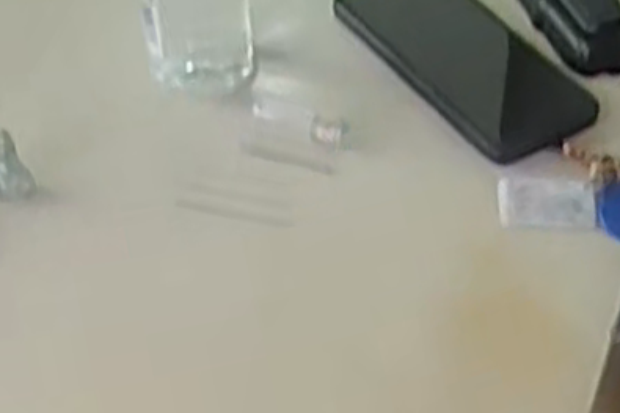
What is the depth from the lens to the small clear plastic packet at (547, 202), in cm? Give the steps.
Opposite edges: (497, 200), (596, 205)
Actual size across the view ≈ 5.1 cm
Apparent size = √((596 - 497)² + (205 - 200)²) = 99 px
Focal length ≈ 1120 px
Distance = focal length × actual size / apparent size = 1120 × 5.1 / 99 = 57.7 cm
